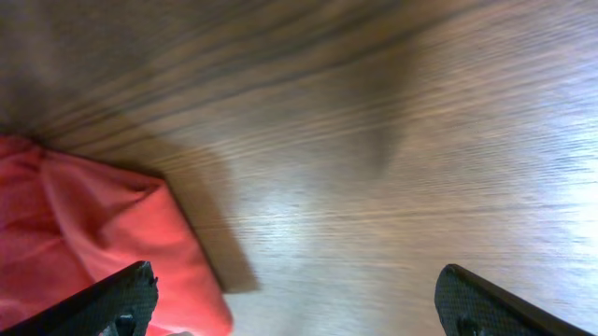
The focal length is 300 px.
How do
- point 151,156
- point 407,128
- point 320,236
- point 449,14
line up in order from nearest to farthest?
point 449,14, point 407,128, point 320,236, point 151,156

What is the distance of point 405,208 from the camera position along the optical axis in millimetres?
134

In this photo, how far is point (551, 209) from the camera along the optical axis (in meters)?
0.109

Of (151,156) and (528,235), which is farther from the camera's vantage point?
(151,156)

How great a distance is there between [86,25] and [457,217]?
0.647 feet

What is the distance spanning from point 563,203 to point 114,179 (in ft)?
0.753

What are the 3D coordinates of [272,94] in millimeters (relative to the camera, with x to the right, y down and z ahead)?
(-10, -31, 130)

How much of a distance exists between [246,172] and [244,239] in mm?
56

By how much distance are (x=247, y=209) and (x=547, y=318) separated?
0.142 m

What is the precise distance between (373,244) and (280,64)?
0.319 feet

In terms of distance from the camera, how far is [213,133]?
0.156 metres

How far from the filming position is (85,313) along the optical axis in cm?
6.4

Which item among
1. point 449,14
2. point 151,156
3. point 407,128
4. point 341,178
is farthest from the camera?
point 151,156

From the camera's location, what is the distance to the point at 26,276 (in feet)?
0.606

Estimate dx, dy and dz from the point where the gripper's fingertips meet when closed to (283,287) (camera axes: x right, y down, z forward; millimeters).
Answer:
(-9, 47, 113)

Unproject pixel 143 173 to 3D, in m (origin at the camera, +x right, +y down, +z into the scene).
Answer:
(-0.101, 0.004, 0.200)

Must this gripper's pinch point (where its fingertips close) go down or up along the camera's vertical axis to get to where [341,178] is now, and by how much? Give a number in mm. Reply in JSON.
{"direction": "up", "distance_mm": 29}

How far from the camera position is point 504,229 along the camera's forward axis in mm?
121

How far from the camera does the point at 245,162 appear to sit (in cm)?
15.8

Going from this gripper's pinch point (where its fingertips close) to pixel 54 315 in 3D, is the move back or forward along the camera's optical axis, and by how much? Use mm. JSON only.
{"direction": "back", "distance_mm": 34}

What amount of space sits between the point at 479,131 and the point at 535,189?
31 millimetres

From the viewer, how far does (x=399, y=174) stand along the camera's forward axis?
4.96 inches

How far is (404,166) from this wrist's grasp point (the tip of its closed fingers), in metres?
0.063

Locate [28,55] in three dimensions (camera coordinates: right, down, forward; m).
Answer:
(-0.162, -0.068, 0.182)

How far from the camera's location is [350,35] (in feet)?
0.342

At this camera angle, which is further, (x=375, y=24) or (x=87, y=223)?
(x=87, y=223)

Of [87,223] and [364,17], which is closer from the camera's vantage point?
[364,17]
